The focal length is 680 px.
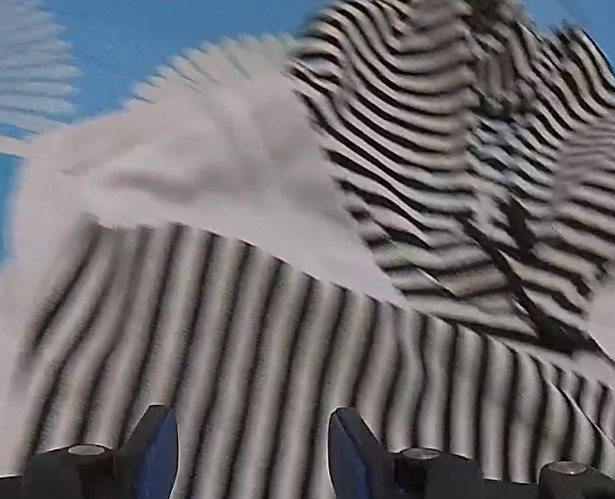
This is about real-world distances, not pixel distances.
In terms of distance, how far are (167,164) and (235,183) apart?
0.115ft

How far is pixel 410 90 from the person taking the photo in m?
0.40

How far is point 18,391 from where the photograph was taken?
0.23m

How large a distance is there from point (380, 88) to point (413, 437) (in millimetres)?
208

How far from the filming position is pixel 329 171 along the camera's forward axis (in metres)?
0.34

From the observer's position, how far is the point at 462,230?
0.36 metres

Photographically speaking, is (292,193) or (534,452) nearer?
(534,452)

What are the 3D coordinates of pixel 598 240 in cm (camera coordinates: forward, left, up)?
(37.4, -17.4, 0.6)

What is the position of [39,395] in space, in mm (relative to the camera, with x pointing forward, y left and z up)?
(237, 102, -56)

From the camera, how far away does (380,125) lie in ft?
1.24

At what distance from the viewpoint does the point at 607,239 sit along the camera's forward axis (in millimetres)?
374

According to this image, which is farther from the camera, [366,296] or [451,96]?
[451,96]

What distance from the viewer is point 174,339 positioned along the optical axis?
0.27m

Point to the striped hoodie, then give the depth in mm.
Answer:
(368, 345), 292 mm

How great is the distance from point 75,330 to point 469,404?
18.0 centimetres

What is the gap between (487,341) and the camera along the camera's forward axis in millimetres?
312

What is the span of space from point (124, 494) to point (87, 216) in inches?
8.76

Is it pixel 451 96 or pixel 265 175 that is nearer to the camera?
pixel 265 175
